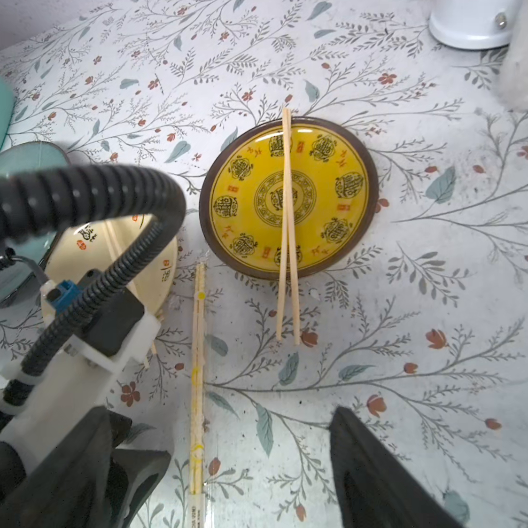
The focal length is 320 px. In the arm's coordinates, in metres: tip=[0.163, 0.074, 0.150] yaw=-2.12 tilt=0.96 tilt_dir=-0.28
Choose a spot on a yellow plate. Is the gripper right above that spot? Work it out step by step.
Yellow plate: at (334, 172)
Where the gripper would land: (296, 417)
Error right in the picture ≈ 0.051 m
Error up in the picture ≈ 0.180 m
Picture right, in the arm's axes = (cos(yaw), sin(yaw)) = (cos(-2.12), sin(-2.12)) = (-0.522, -0.853)
Picture up, in the arm's axes = (-sin(yaw), cos(yaw)) = (0.853, -0.522)
Move = error right × picture right + error up × picture up = 0.051 × (-0.522, -0.853) + 0.180 × (0.853, -0.522) = (0.127, -0.137) m
New position = tip + move = (0.163, 0.074) + (0.127, -0.137) = (0.290, -0.063) m
Distance to move = √(0.127² + (-0.137)²) = 0.187 m
Lined up (within 0.02 m)? 0.187 ≥ 0.02, so no
